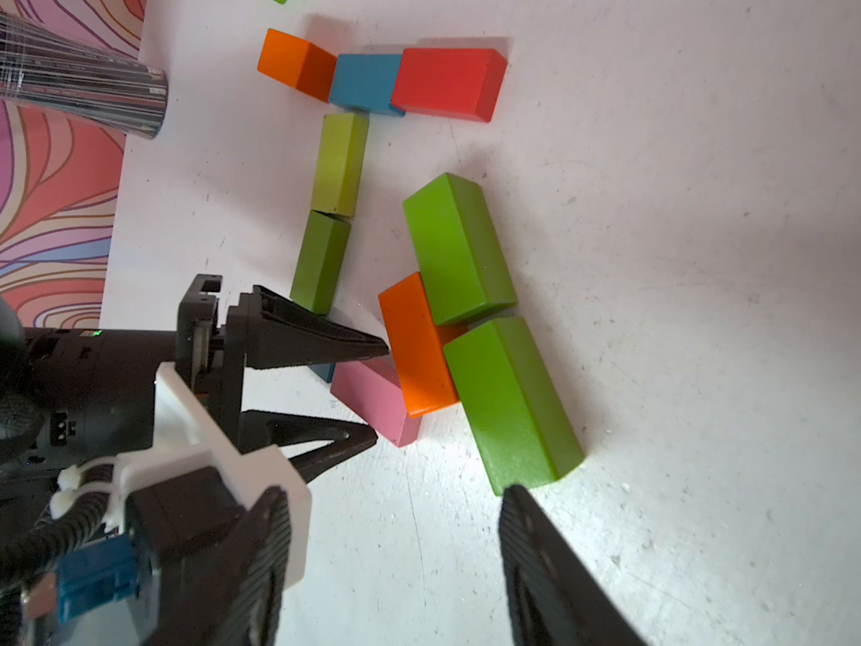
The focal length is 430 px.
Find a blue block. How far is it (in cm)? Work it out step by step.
Location: (365, 76)
Edges: (366, 54), (366, 111)
Size in the image = 111 - 54 = 57 px
Actual size ~ 3.4 cm
Distance from the camera = focal length * actual size / size in the image = 430 * 3.4 / 57 = 25.6 cm
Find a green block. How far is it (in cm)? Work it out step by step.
Location: (531, 450)
Edges: (468, 421), (554, 389)
Size in the image = sqrt((554 - 468)**2 + (421 - 389)**2) = 92 px
Actual size ~ 3.8 cm
Distance from the camera = focal length * actual size / size in the image = 430 * 3.8 / 92 = 17.8 cm
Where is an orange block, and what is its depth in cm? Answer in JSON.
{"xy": [416, 338], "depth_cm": 20.6}
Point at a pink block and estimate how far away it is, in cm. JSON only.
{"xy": [365, 386], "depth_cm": 24.2}
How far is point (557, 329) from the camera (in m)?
0.188
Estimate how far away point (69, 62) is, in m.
0.453
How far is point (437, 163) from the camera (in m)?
0.239
